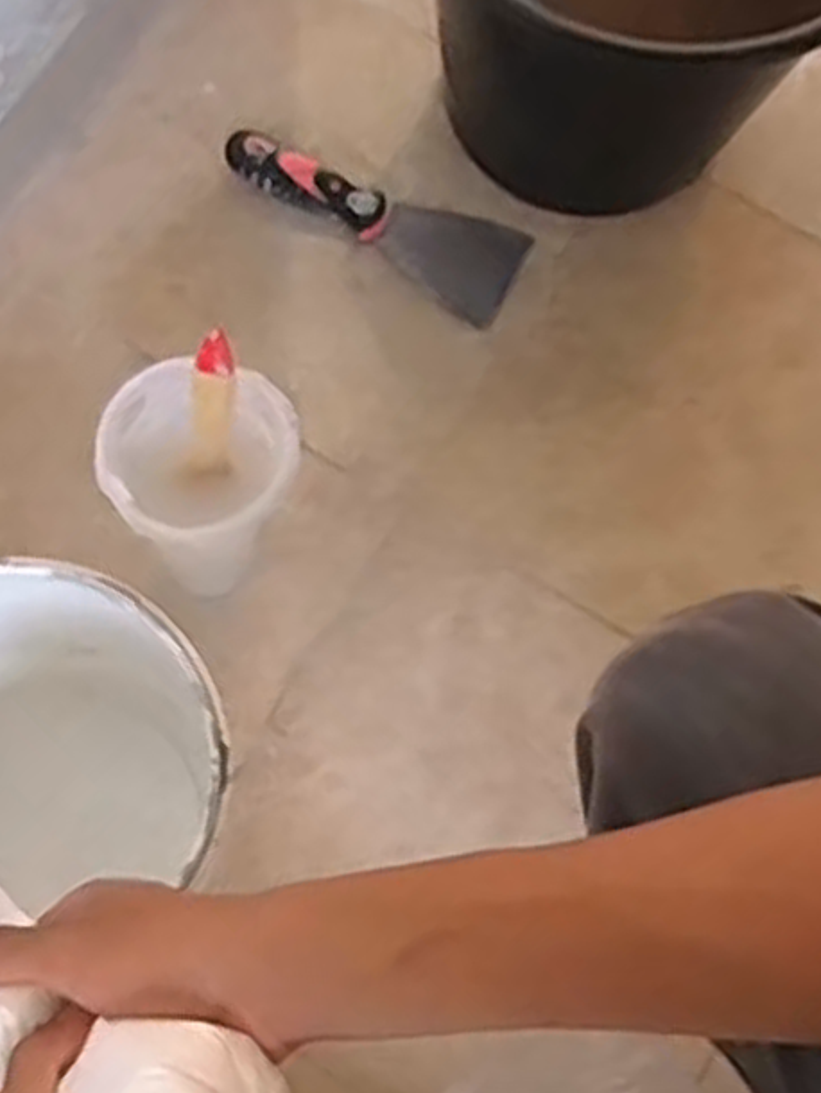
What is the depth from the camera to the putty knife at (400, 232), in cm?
77.2
